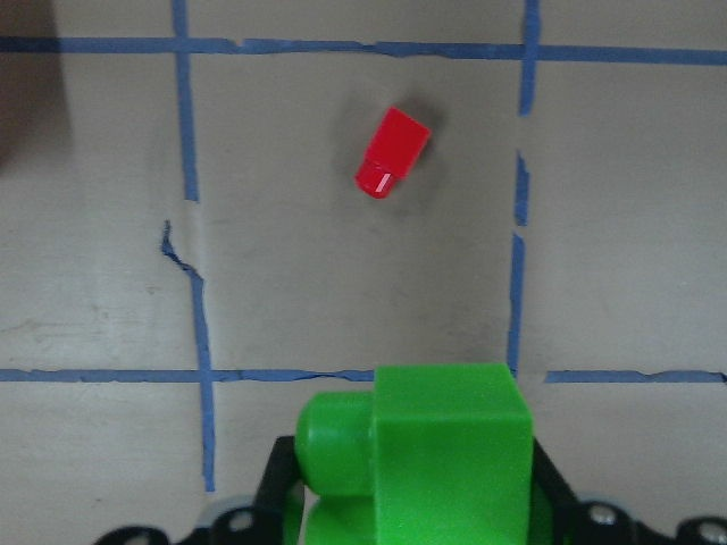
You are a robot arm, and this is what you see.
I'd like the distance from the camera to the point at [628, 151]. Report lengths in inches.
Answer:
Around 15.0 inches.
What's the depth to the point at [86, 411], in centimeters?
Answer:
I'd say 41.8 centimeters.
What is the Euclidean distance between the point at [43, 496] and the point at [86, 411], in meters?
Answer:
Roughly 0.089 meters.
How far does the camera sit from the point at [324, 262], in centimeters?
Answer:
It's about 39.5 centimeters away.
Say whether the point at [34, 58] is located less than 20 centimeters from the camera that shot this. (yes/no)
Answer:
No
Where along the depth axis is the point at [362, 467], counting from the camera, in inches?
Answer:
Roughly 5.0 inches from the viewpoint.
